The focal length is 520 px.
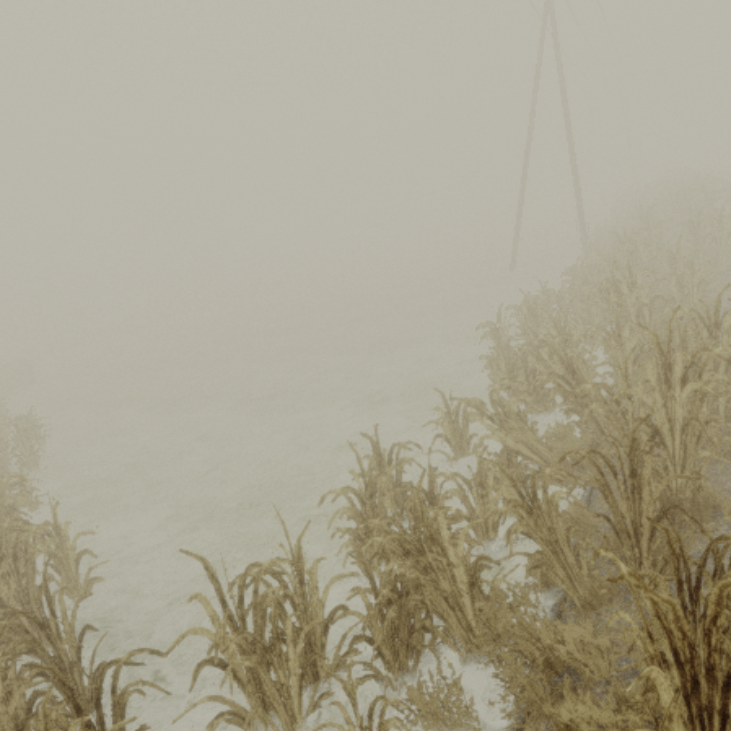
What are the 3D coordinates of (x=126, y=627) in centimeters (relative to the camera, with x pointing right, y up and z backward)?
(-315, -345, -649)

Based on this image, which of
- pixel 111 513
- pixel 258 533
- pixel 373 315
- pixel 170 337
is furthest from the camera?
pixel 170 337

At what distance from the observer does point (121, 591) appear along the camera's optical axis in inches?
291

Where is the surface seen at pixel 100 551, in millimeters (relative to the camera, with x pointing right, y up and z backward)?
(-4716, -3304, -8897)

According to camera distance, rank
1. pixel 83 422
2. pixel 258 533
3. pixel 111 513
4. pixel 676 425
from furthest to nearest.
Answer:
pixel 83 422 > pixel 111 513 > pixel 258 533 > pixel 676 425

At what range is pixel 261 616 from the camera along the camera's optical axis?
415 cm

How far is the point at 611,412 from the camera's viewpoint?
5.27 meters

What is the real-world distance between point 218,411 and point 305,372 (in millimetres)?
3889

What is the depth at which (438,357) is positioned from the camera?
17.1 meters

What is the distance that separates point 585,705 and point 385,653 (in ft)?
6.03

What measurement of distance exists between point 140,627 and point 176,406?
1467 centimetres

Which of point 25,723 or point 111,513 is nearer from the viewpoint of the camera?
point 25,723

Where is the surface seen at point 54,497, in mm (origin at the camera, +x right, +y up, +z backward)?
(-7492, -3194, -12181)

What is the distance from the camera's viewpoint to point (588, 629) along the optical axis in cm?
374

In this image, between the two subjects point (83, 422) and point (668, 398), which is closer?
point (668, 398)

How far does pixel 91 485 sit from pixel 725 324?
518 inches

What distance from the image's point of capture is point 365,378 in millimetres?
16883

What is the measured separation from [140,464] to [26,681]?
9855mm

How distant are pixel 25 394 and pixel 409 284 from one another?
27722 millimetres

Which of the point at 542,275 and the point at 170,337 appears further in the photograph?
the point at 170,337
